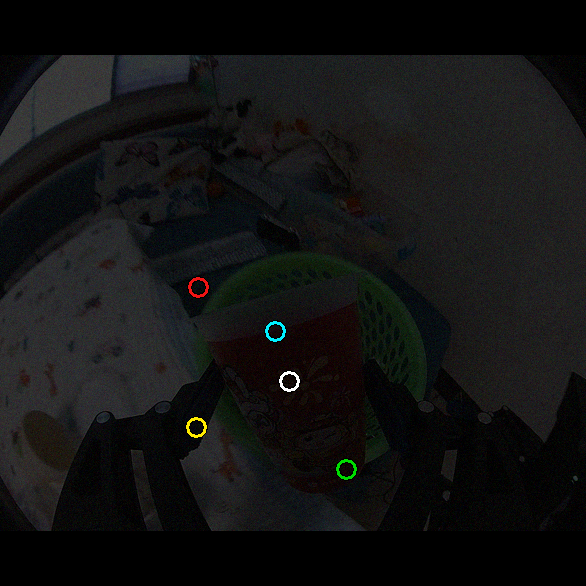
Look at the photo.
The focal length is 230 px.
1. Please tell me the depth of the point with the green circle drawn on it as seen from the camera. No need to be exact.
93 millimetres.
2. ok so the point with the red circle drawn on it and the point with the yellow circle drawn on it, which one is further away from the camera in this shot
The point with the red circle drawn on it.
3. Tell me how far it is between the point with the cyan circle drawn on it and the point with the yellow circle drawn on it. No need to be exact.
49 millimetres.
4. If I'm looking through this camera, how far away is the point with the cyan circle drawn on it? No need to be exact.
73 millimetres.
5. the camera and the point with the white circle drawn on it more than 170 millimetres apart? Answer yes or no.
No.
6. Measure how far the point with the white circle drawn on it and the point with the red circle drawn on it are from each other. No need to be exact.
648 millimetres.
